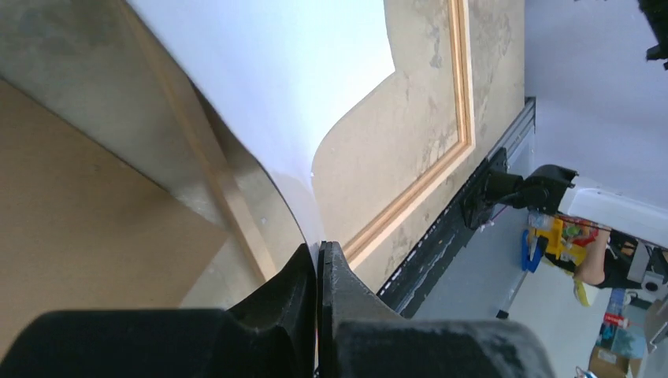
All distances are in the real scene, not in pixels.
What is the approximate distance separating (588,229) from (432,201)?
0.729 m

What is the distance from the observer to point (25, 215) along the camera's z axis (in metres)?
0.200

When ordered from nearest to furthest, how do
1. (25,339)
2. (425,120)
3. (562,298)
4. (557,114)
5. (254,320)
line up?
(25,339)
(254,320)
(425,120)
(557,114)
(562,298)

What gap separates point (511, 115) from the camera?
29.57 inches

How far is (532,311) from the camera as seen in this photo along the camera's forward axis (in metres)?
2.605

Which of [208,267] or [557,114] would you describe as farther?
[557,114]

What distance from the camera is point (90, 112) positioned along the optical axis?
0.212 metres

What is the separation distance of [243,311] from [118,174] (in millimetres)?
206

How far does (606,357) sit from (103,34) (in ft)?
10.536

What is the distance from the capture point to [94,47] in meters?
0.207

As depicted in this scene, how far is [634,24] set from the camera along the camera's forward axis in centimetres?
61.1

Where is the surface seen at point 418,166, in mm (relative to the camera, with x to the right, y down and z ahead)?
(121, -39, 513)

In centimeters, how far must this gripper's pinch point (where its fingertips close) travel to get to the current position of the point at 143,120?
17.2

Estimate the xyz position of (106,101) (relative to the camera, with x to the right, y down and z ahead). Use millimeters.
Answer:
(-151, -59, 217)

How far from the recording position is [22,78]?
188mm

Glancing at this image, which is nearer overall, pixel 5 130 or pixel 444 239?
pixel 5 130

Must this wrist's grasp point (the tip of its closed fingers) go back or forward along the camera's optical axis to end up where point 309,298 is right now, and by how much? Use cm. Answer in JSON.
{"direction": "back", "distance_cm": 5.9}

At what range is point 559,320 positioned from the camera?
2.522m

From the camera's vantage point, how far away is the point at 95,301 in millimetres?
237

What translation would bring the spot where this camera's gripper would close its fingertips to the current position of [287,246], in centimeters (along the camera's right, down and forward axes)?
(-4.7, 3.2, 20.8)

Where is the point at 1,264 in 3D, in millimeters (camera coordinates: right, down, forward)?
(-199, 43, 198)

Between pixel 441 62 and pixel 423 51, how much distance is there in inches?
2.10

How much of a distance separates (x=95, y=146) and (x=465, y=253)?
659 mm

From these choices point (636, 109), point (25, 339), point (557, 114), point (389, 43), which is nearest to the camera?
point (25, 339)

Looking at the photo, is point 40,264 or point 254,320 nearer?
point 254,320

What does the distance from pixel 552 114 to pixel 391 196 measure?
57.5cm

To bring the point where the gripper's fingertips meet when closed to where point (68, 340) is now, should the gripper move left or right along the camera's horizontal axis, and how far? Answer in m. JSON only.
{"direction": "left", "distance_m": 0.018}
